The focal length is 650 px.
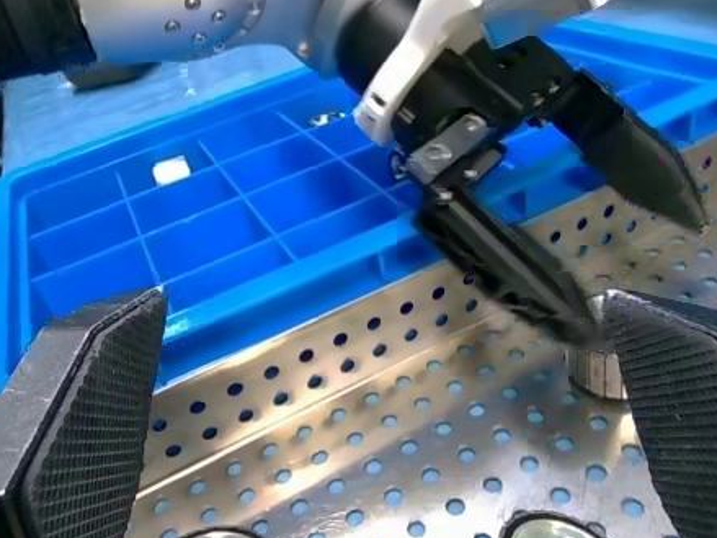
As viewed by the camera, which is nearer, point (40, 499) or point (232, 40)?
point (40, 499)

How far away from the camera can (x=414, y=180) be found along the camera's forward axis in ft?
0.730

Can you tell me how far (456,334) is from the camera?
26.0 cm

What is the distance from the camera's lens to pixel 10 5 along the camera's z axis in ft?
0.630

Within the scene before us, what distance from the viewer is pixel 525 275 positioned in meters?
0.220

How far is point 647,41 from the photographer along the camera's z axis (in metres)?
0.352

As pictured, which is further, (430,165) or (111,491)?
(430,165)

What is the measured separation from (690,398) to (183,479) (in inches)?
7.18

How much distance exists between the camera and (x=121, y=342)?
8.0 centimetres

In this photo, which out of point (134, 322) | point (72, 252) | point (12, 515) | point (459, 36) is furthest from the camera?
point (72, 252)

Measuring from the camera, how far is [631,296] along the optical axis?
99mm

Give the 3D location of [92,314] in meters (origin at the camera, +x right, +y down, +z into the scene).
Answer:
(-0.035, 0.006, 0.081)

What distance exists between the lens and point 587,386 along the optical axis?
0.747 feet

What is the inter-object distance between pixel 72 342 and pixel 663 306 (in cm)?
7.9

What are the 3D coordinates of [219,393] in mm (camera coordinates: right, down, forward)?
(-49, 45, 226)

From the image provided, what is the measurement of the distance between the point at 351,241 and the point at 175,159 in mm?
198

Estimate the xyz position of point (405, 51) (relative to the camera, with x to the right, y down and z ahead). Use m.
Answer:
(0.015, -0.070, 0.206)

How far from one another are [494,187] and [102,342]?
8.05 inches

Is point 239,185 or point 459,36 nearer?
point 459,36

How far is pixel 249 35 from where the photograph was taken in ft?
0.766

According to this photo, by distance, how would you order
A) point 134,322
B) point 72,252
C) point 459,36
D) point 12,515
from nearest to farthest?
point 12,515, point 134,322, point 459,36, point 72,252

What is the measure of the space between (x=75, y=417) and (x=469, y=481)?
0.540 feet

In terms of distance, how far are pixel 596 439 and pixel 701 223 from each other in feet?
0.326
